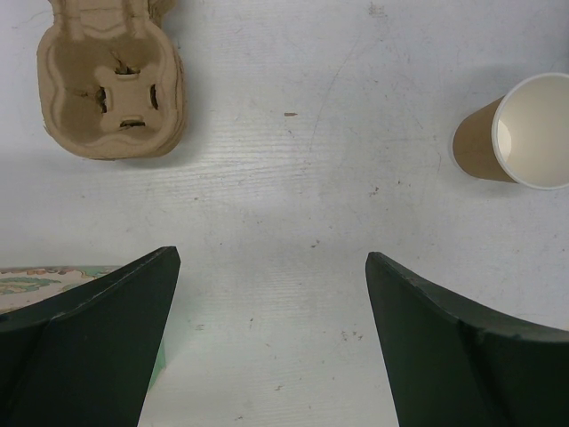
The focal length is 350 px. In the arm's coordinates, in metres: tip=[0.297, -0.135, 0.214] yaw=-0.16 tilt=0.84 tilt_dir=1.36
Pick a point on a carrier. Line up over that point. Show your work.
Carrier: pixel (111, 84)
Going straight down, the gripper lands at: (268, 225)
Error right in the image ≈ -0.139 m
Error up in the image ≈ 0.125 m
Image right, in the arm's axes = (cos(yaw), sin(yaw)) = (cos(-0.16), sin(-0.16)) = (0.987, -0.159)
Image up, in the arm's axes = (-sin(yaw), cos(yaw)) = (0.159, 0.987)
Move = error right × image right + error up × image up = -0.139 × (0.987, -0.159) + 0.125 × (0.159, 0.987) = (-0.117, 0.145) m
New position = tip + move = (0.297, -0.135) + (-0.117, 0.145) = (0.180, 0.010) m
Distance to move = √((-0.117)² + 0.145²) = 0.186 m
Lined up to begin with (within 0.02 m)? 0.186 ≥ 0.02, so no
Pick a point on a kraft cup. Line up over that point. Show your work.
Kraft cup: pixel (511, 133)
Going straight down, the gripper lands at: (268, 225)
Error right in the image ≈ 0.242 m
Error up in the image ≈ 0.094 m
Image right, in the arm's axes = (cos(yaw), sin(yaw)) = (cos(-0.16), sin(-0.16)) = (0.987, -0.159)
Image up, in the arm's axes = (-sin(yaw), cos(yaw)) = (0.159, 0.987)
Move = error right × image right + error up × image up = 0.242 × (0.987, -0.159) + 0.094 × (0.159, 0.987) = (0.254, 0.054) m
New position = tip + move = (0.297, -0.135) + (0.254, 0.054) = (0.551, -0.081) m
Distance to move = √(0.254² + 0.054²) = 0.260 m
Lined up to begin with (within 0.02 m)? 0.260 ≥ 0.02, so no
